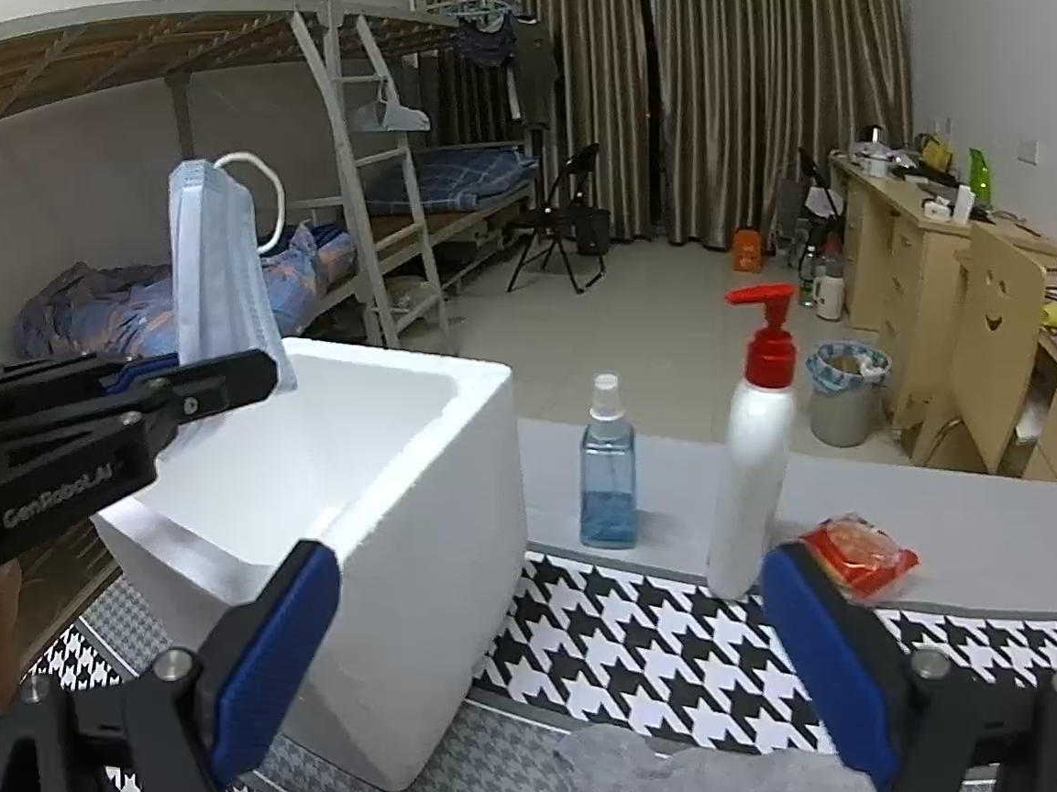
### Please state whether the mask is down or up from the white pump bottle at 760,464 in the image frame.
Up.

### Is the 2.3 cm opening of the gripper wide enough for the blue spray bottle at 609,473?
No.

### For the red packet to reach the mask, which vertical direction in the image does it need to move?
Up.

